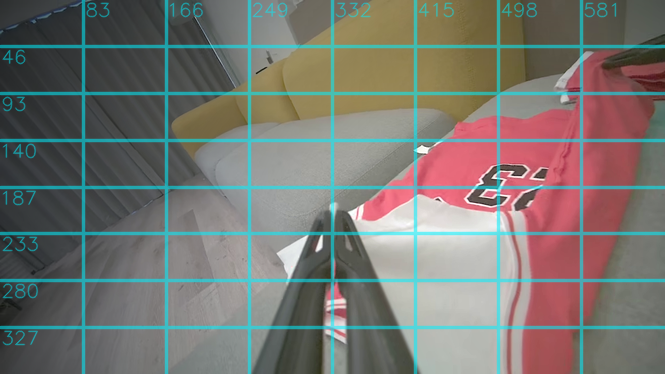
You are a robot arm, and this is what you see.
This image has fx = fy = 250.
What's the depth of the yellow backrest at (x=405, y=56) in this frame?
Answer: 0.76 meters
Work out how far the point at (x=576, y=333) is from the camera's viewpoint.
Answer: 0.15 meters
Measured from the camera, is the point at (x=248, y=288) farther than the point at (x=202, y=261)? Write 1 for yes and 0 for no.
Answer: 0
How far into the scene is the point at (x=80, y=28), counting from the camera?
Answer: 2.36 meters
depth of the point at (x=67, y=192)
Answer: 2.55 meters
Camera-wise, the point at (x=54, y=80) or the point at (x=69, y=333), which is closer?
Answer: the point at (x=69, y=333)
